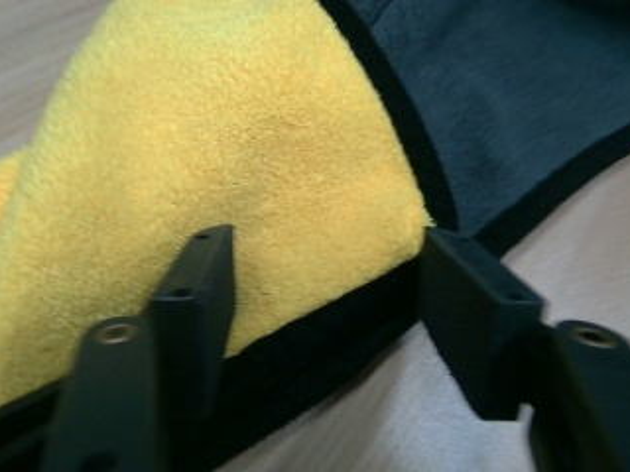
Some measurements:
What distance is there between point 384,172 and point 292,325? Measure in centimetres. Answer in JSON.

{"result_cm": 5.3}

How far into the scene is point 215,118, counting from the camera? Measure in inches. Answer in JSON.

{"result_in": 5.0}

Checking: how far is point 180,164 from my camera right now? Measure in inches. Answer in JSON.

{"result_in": 4.5}

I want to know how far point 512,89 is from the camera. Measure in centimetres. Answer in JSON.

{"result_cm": 17.5}

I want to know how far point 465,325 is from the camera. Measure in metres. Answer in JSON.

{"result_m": 0.079}

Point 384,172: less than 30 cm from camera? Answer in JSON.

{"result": true}

